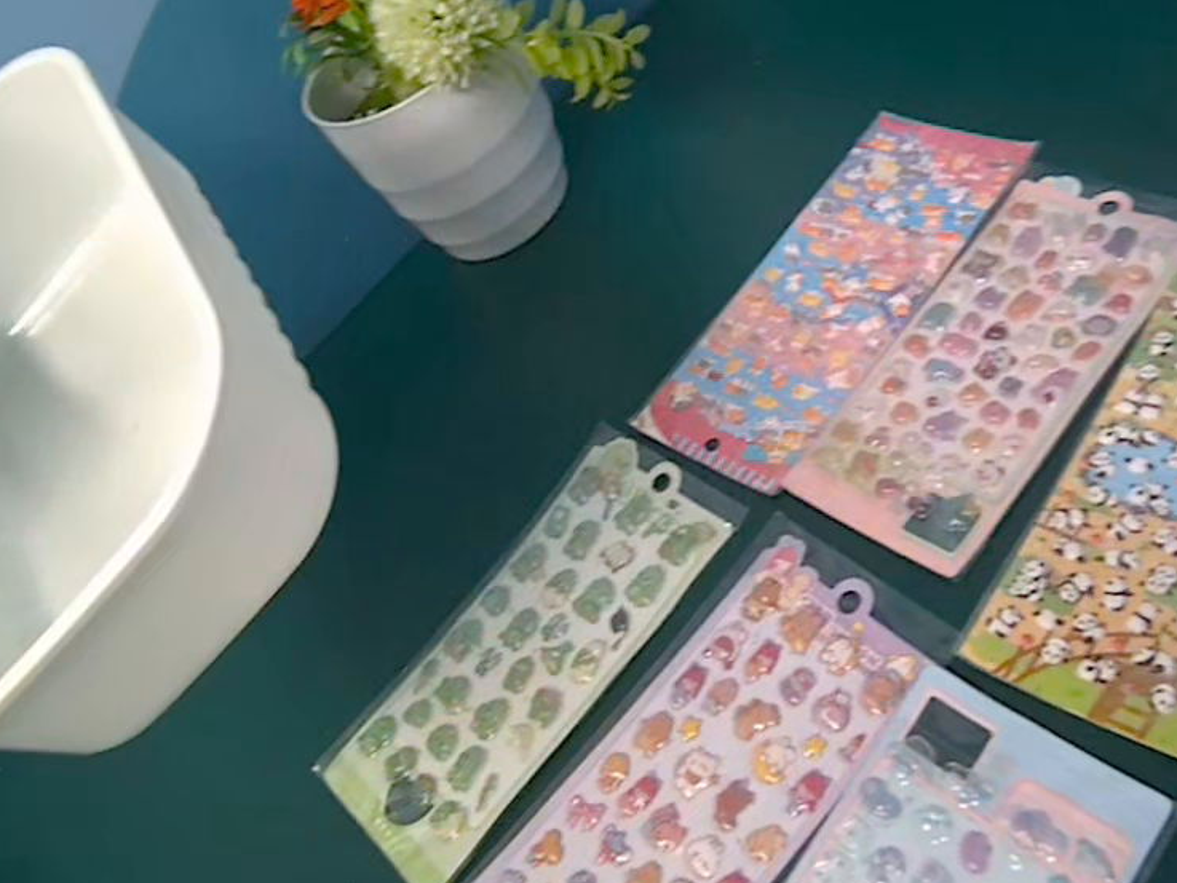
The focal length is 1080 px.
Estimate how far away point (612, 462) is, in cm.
53.2
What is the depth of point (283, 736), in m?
0.519
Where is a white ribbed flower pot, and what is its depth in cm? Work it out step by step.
Position in the image: (462, 157)
Endpoints: (352, 167), (561, 154)
Apparent size = sqrt((561 - 352)**2 + (167 - 154)**2) = 209 px
Physical size ~ 11.7 cm
Depth = focal length * physical size / apparent size = 1080 * 11.7 / 209 = 60.5 cm
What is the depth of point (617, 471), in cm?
52.7
